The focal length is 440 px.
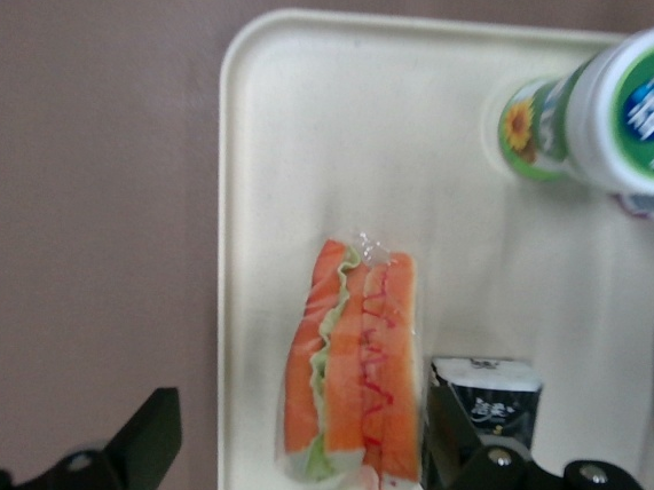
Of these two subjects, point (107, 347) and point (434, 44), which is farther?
point (107, 347)

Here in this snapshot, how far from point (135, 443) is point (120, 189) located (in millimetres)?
146

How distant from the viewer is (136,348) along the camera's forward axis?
0.785 feet

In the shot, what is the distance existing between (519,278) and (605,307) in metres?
0.054

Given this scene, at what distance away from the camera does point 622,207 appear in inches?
9.08

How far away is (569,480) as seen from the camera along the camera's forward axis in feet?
0.293

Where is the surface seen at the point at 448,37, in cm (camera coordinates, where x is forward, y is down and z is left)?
(21.2, -10.1, -5.9)

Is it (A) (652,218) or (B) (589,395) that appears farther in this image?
(B) (589,395)

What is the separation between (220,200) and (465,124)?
0.422ft

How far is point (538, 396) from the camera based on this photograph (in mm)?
218

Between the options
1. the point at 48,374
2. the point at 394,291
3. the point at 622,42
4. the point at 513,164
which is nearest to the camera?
the point at 622,42

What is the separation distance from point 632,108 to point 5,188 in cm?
27.3

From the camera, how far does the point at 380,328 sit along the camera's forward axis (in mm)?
177

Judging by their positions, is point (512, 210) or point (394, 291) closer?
point (394, 291)

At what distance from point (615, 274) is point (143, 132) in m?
0.260

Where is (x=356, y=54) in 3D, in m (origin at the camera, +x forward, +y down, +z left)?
(0.212, -0.092, -0.014)

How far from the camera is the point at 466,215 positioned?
0.230m

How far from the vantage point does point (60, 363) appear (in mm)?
240

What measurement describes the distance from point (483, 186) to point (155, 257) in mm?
174

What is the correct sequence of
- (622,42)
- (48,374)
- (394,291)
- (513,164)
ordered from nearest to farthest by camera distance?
(622,42)
(394,291)
(513,164)
(48,374)

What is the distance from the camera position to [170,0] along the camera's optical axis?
206mm

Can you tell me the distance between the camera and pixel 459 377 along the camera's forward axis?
0.221 metres

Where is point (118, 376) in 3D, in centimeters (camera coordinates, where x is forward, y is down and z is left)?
(24.2, 7.2, 11.4)
